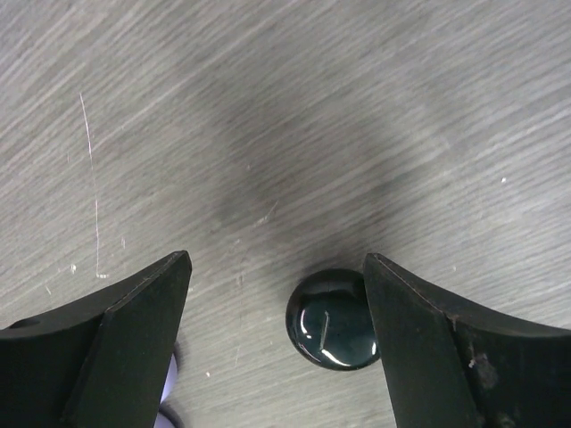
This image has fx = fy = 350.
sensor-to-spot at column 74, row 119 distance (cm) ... 16.9
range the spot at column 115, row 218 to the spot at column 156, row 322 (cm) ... 8.8
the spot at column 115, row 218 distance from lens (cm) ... 18.0
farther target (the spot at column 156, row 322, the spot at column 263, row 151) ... spot at column 263, row 151
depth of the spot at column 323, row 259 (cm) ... 16.5
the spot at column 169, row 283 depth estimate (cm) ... 12.6
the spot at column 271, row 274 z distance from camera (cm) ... 17.2
